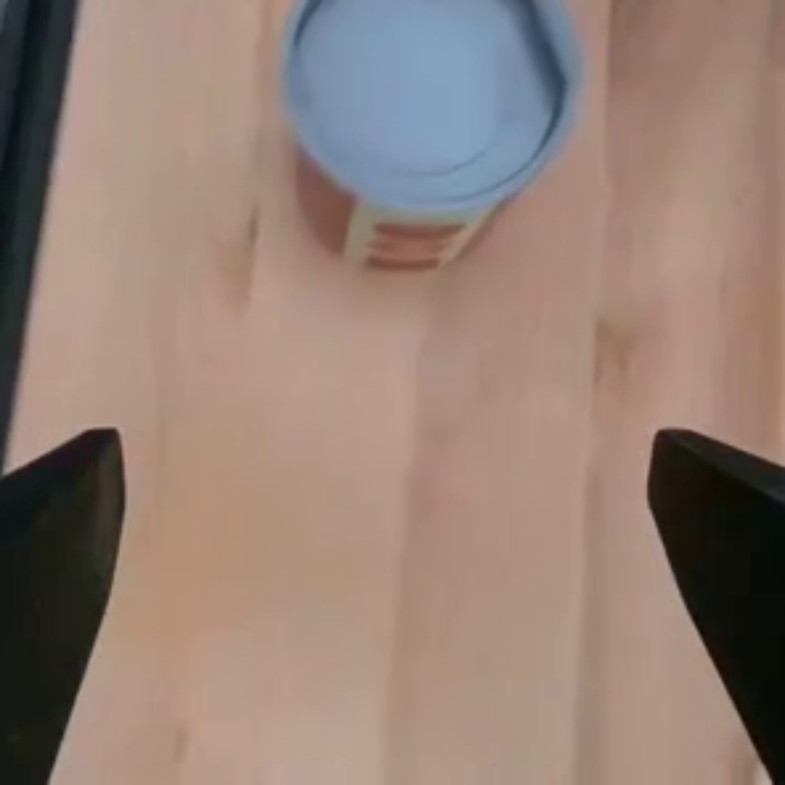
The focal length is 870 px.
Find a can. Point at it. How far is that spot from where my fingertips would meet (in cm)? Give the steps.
Where the fingertips would meet: at (402, 461), depth: about 10.9 cm
Can: at (428, 30), depth: about 18.7 cm
Ahead = object depth - fingertip depth = 18.7 - 10.9 = 7.8 cm
Right of the fingertips: about 1.3 cm
Down from the fingertips: about -8.0 cm
Distance = sqrt(ahead^2 + right^2 + down^2) = sqrt(7.8^2 + 1.3^2 + (-8.0)^2) = 11.2 cm
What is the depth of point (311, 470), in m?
0.221
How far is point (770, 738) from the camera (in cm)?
8.5
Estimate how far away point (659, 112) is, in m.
0.239
